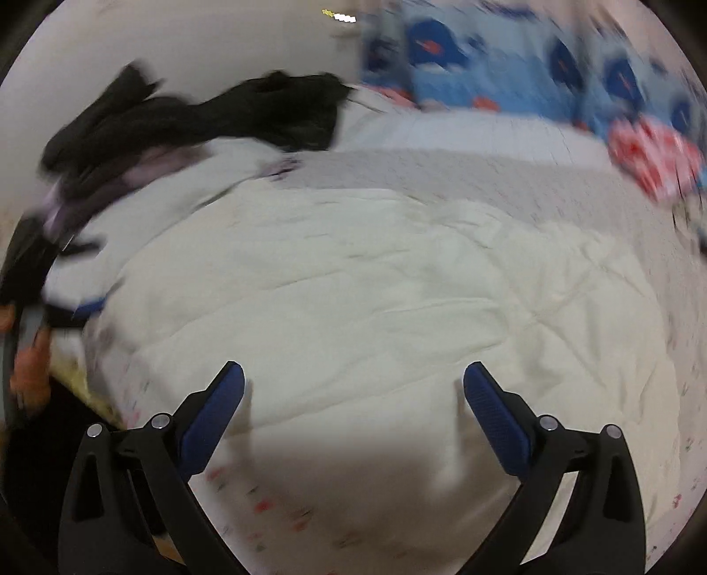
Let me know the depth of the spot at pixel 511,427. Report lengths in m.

~0.073 m

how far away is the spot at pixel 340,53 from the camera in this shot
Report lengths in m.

~0.949 m

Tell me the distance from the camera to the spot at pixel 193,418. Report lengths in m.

~0.075 m

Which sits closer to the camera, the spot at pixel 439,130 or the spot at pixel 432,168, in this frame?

the spot at pixel 432,168

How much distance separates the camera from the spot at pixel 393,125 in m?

~0.753 m

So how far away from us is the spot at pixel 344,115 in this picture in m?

~0.779 m

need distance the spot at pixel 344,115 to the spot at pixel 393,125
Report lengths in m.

~0.170 m

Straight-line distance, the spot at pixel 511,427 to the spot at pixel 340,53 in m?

~1.472 m

